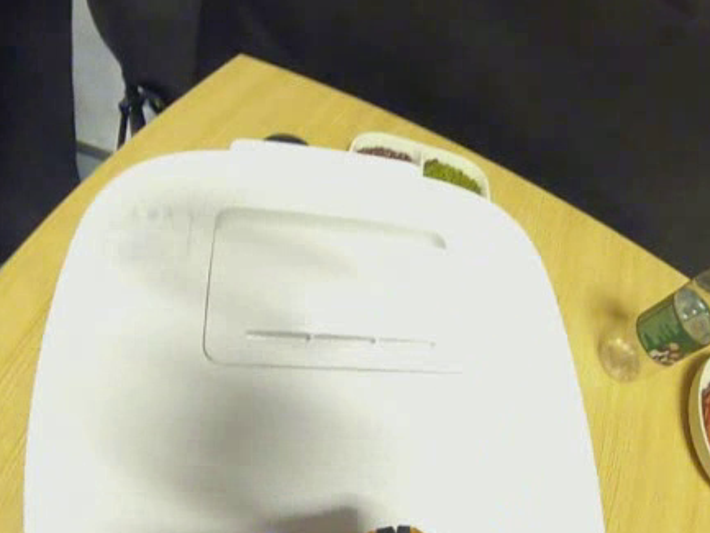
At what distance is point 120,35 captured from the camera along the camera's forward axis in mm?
799

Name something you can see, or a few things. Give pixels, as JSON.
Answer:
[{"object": "rice cooker", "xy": [302, 371]}]

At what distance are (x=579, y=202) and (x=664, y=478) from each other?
395 millimetres

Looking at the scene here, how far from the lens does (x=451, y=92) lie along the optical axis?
59.8 centimetres

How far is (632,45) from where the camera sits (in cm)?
43.5

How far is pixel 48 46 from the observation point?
745 millimetres

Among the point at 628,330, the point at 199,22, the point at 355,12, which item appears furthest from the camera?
the point at 199,22

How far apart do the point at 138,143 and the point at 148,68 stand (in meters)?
0.482

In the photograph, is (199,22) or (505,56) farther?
(199,22)

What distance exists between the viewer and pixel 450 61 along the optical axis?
1.857ft

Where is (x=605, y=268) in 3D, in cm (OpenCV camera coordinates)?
(28.2, -0.5, 54.6)

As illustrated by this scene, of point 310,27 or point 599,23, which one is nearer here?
point 599,23

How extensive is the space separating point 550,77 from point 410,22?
0.173 m

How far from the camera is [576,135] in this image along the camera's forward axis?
1.826 ft

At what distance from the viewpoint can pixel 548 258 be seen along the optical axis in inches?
20.75

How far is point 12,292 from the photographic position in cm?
38.6

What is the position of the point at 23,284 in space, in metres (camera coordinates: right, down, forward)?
(-0.289, 0.007, 0.393)

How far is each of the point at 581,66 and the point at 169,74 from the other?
724mm
